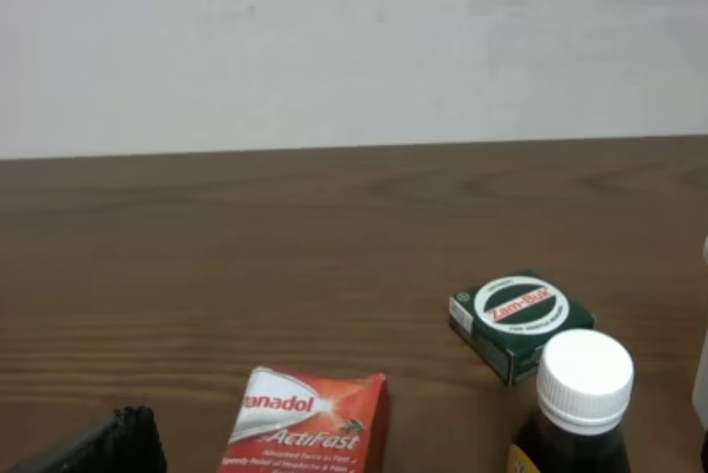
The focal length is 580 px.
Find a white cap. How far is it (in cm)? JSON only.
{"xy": [584, 378], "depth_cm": 18.1}
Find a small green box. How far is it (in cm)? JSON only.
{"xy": [514, 310], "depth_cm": 34.3}
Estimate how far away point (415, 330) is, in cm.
37.3
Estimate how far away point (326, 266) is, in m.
0.439
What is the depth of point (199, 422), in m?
0.313
